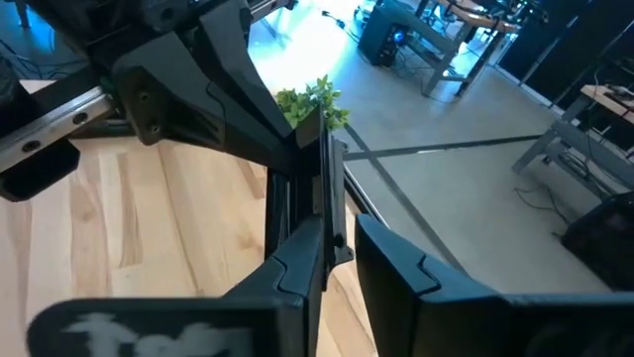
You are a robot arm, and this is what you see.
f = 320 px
### Say which is nearer to the lens: pixel column 586, row 133 or pixel column 436, row 254.
pixel column 436, row 254

### Say which is nearer to the lens: pixel column 590, row 21 or pixel column 233, row 158.
pixel column 233, row 158

### How far away does pixel column 531, row 202 sit from the point where this was shot, in m?
2.6 m

### Give the depth of pixel column 568, row 127 relative to the camera. (Unit: m)
2.6 m

### How far is pixel column 531, row 202 from pixel column 436, row 254, in m?
1.3 m

